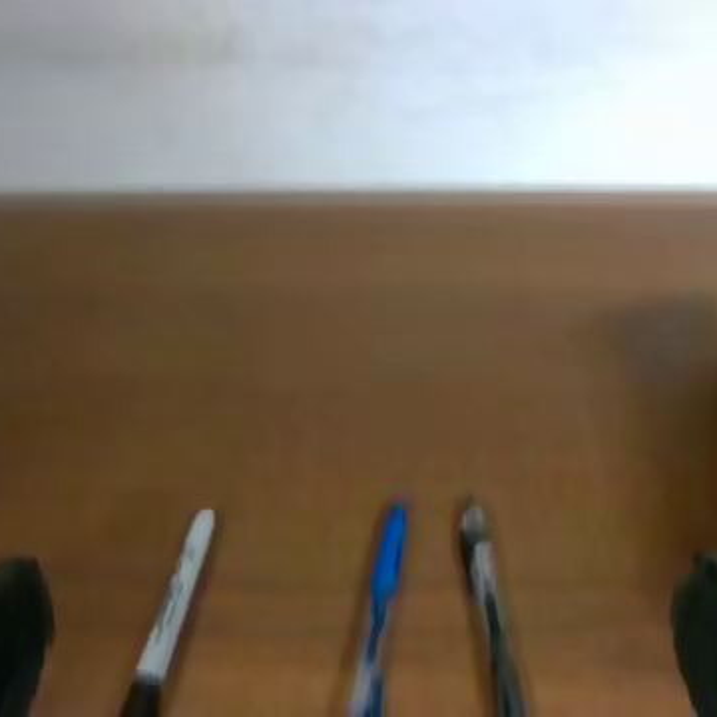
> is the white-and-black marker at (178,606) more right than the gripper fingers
nope
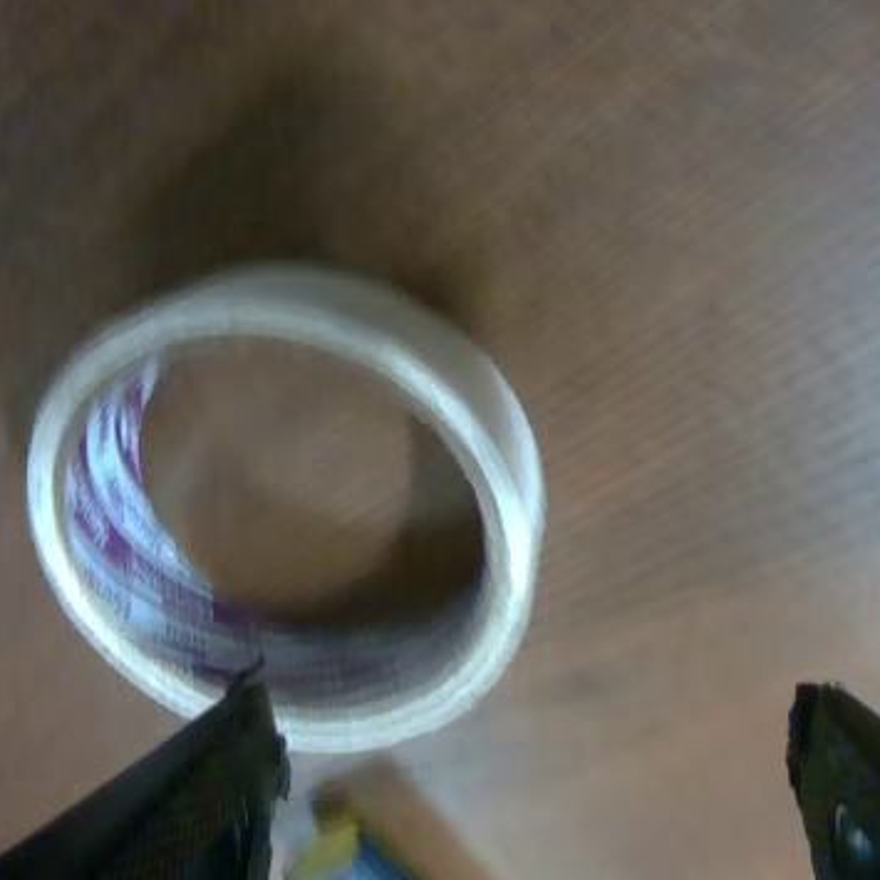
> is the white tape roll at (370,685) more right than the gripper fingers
nope
